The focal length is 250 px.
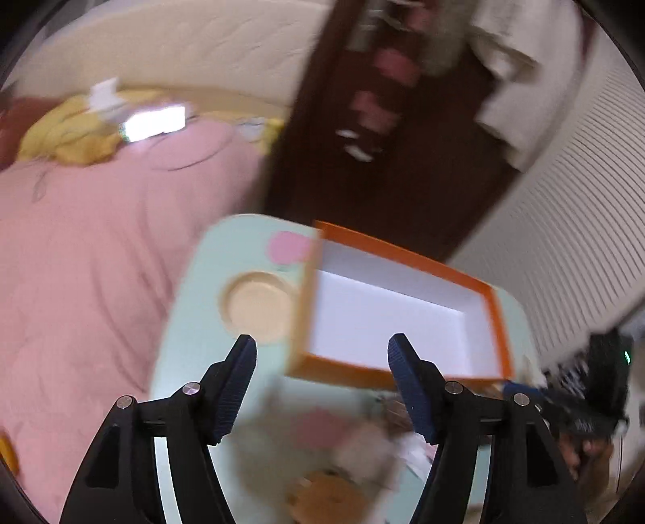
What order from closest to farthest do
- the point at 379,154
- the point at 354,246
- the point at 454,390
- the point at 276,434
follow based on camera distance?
the point at 454,390 < the point at 276,434 < the point at 354,246 < the point at 379,154

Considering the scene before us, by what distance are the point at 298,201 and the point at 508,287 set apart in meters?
0.82

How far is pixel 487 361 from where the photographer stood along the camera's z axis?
24.9cm

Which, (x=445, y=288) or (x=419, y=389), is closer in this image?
(x=419, y=389)

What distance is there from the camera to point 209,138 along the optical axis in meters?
0.50

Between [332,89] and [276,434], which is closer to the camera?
[276,434]

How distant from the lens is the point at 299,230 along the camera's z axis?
32.3 centimetres

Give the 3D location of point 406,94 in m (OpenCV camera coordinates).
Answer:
(0.212, -0.451, 0.478)

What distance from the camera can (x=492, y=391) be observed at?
205mm

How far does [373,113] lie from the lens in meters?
0.52

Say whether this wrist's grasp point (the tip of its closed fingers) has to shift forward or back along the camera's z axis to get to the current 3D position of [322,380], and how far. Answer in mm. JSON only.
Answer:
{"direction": "forward", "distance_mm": 79}

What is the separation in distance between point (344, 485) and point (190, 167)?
0.58 metres

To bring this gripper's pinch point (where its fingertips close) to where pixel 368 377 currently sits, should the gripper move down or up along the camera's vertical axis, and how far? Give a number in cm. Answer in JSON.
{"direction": "down", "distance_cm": 5.2}

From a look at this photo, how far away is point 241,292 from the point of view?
251 millimetres

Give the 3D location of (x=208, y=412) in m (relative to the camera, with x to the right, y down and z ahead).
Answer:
(-0.035, 0.042, 0.062)

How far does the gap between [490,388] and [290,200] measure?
2.740ft

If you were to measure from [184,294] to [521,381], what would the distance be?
52.5 cm

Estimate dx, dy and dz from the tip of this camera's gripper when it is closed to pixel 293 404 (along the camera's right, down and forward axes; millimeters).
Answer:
(-25, 81, 66)

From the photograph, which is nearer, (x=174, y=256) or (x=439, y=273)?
(x=439, y=273)

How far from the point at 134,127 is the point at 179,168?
0.902 feet

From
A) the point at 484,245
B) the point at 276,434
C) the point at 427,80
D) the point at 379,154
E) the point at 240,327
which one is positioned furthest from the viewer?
the point at 484,245

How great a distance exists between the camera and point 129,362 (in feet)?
0.74

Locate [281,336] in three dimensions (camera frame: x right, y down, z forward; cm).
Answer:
(-3.9, 6.1, 23.4)

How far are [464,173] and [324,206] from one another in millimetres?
523

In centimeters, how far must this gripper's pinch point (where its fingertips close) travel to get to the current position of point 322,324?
12.0

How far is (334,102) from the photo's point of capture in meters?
0.59

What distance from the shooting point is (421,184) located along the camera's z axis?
76.1cm
